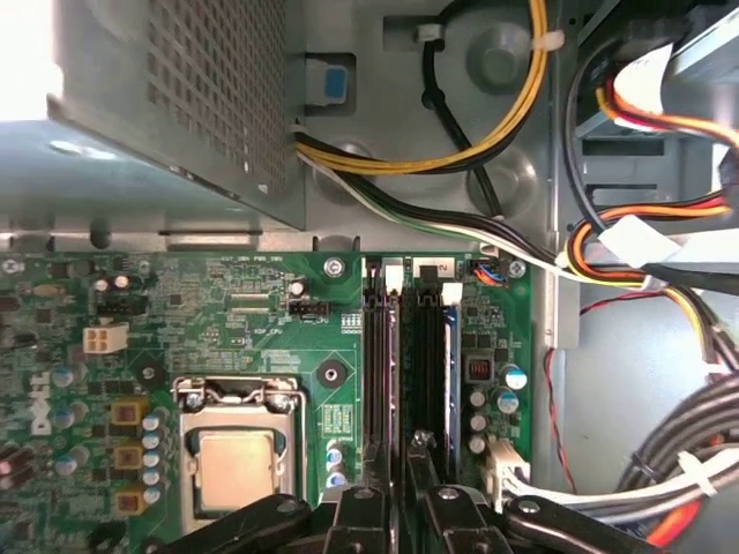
distance from camera to the memory stick near x=393, y=381? Tell me briefly.
153 mm or so.
Kindly provide the distance between the processor near x=237, y=462 and pixel x=216, y=346. Answer in a sentence.
That's roughly 47 mm.
